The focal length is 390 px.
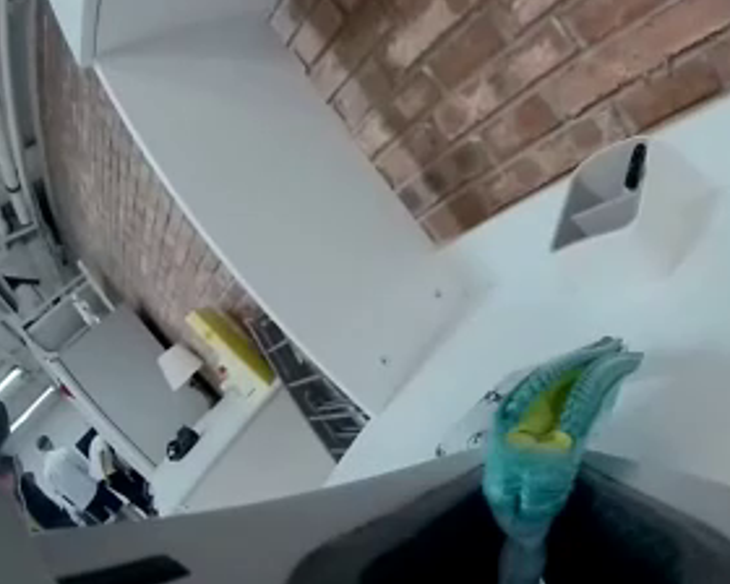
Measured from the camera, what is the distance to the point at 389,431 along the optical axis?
407mm

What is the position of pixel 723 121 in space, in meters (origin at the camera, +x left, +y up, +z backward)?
(-0.289, 0.148, -0.216)

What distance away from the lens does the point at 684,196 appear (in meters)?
0.253

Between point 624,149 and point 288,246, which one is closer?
point 624,149

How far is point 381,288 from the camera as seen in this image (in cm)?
50.7

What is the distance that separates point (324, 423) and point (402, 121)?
842mm

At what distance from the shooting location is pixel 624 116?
343 millimetres

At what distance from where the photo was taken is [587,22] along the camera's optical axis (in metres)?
0.313

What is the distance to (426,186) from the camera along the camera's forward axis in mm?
597

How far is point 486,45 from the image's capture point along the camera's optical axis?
1.330ft

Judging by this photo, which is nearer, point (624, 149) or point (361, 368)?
point (624, 149)

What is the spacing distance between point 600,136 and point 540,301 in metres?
0.215

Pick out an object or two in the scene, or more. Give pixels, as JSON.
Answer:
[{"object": "teal strip", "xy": [554, 421]}]

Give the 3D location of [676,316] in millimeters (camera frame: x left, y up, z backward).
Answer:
(-193, -20, -196)

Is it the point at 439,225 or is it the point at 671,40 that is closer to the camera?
the point at 671,40

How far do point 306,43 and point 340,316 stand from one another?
42.7 centimetres

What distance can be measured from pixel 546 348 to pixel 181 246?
1.377 meters

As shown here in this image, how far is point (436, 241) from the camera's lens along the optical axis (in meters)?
0.653
